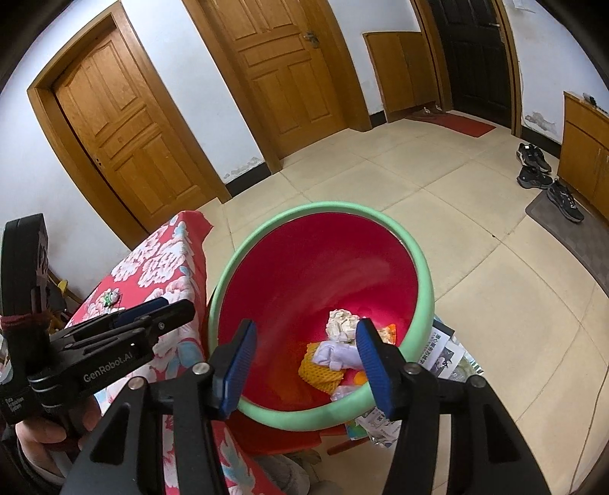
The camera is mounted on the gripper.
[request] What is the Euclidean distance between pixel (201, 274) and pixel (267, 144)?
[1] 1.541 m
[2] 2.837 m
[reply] 1
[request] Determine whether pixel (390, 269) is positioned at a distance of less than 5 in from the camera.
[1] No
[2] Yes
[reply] 1
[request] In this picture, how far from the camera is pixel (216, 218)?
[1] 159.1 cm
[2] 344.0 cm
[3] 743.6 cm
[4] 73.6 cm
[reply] 1
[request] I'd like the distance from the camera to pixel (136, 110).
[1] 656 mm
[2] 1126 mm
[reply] 2
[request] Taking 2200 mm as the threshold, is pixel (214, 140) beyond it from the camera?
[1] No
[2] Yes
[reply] 1
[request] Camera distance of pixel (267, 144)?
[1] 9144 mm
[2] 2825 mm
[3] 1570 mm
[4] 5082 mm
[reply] 3
